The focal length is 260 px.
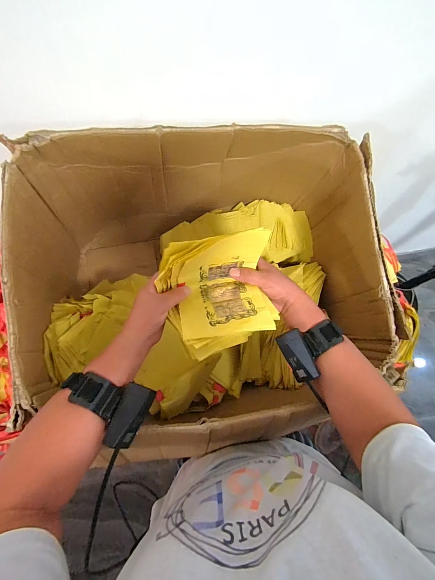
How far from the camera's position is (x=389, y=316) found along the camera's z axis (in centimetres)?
41.1

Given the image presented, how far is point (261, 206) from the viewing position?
0.700 metres

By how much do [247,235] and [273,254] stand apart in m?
0.399

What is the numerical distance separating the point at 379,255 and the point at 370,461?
0.976 feet

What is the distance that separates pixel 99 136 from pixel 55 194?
0.503ft

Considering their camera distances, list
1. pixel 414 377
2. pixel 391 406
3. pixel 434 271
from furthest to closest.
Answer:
pixel 414 377 → pixel 434 271 → pixel 391 406

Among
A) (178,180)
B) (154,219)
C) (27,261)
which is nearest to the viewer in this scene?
(27,261)

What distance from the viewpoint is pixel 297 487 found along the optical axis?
0.794ft

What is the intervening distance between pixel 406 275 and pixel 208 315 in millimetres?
1437

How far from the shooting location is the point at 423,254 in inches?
56.98

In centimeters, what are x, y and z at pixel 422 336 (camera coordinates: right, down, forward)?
(111.6, 25.3, 141.3)

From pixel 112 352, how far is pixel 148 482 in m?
0.402

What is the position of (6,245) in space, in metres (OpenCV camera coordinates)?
(-0.280, -0.060, 0.345)

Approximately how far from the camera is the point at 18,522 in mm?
242

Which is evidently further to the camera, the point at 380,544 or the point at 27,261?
the point at 27,261

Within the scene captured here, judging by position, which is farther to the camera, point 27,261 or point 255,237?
point 27,261

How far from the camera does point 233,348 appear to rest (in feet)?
1.817

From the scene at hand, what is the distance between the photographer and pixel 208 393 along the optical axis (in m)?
0.513

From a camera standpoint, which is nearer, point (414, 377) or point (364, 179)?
point (364, 179)

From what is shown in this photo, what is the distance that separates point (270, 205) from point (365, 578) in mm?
677

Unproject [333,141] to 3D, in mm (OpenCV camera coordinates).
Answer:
(212, -272, 476)

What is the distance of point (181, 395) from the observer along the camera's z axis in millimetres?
445

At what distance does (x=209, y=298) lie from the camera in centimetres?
38.8
